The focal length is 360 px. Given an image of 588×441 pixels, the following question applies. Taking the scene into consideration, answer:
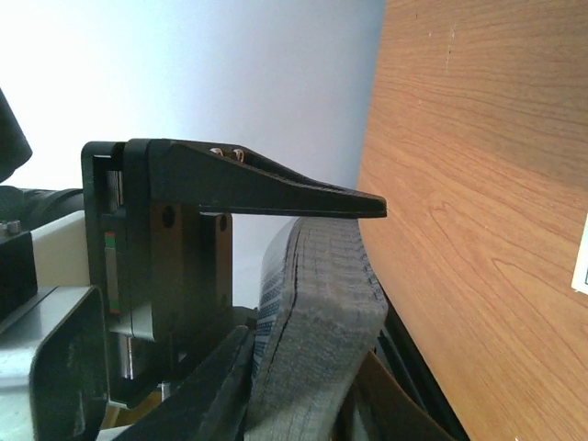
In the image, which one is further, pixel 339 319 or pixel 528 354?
pixel 528 354

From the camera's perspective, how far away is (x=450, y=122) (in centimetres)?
27.1

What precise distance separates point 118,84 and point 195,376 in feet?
1.589

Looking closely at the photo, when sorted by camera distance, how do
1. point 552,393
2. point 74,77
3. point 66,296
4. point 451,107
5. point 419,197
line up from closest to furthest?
point 66,296 → point 552,393 → point 451,107 → point 419,197 → point 74,77

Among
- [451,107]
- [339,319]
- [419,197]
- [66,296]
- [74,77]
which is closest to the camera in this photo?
[339,319]

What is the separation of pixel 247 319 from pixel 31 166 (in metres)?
0.475

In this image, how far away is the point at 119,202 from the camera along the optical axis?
124 millimetres

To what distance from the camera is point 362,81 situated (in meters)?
0.479

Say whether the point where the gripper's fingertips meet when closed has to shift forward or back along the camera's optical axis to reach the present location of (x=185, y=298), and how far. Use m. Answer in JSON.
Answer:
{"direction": "forward", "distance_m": 0.046}

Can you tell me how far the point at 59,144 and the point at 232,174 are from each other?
47.9cm

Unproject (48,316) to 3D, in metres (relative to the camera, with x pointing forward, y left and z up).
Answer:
(0.083, 0.058, -0.023)

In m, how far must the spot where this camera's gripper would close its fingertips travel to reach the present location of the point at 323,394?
0.027

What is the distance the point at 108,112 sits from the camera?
1.530 ft

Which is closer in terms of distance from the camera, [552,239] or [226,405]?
[226,405]

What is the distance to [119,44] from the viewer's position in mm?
434

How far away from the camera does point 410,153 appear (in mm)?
338

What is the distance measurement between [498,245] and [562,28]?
0.388ft

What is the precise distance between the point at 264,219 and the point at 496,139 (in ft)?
1.240

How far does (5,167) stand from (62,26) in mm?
375

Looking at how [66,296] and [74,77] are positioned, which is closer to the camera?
[66,296]

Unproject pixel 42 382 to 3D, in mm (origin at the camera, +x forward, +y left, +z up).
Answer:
(74, 52, -34)

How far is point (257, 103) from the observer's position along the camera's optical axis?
1.581 ft

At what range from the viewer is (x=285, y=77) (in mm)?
471

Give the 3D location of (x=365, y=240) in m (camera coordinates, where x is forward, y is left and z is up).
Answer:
(0.458, -0.090, -0.026)

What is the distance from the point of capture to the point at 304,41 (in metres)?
0.454

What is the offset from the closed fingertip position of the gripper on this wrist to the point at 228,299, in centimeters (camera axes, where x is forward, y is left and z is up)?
(7.7, 3.3, -0.5)

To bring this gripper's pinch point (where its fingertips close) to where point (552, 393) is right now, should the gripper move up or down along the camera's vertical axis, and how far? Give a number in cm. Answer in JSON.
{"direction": "down", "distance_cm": 5.4}
